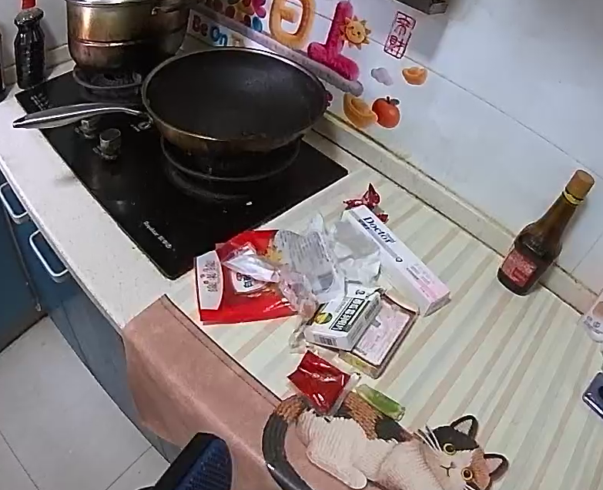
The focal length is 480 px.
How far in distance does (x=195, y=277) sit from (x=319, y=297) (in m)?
0.177

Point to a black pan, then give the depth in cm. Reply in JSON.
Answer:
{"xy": [235, 102], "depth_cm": 82.6}

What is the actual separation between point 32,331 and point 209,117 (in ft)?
3.521

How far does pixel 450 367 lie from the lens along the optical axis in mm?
606

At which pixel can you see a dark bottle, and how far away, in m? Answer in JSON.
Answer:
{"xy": [543, 240], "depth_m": 0.664}

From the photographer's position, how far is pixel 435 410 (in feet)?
1.830

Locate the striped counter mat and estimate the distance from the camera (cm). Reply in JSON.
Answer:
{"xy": [500, 360], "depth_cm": 62.8}

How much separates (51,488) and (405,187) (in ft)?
3.974

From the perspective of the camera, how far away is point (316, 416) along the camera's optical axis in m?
0.536

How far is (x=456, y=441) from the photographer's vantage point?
529mm

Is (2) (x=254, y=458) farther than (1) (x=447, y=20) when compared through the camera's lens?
No

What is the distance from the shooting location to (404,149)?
0.854 metres

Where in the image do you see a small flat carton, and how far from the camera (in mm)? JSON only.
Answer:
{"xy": [346, 321], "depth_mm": 585}

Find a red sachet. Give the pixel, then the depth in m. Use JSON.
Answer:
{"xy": [319, 379], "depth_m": 0.567}

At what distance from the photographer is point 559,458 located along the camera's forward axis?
0.519 m

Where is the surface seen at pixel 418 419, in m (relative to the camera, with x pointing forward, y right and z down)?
(0.546, 0.140, 0.217)

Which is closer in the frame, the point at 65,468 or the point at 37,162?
the point at 37,162

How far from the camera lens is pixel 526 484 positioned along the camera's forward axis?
19.25 inches

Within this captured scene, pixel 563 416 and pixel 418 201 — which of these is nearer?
pixel 563 416

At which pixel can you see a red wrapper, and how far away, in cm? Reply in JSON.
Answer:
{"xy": [239, 290], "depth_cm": 64.6}

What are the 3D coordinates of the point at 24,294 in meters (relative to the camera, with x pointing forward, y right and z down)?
(1.288, -0.882, 0.122)

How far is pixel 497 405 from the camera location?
0.571 metres

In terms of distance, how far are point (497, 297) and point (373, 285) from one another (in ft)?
0.712
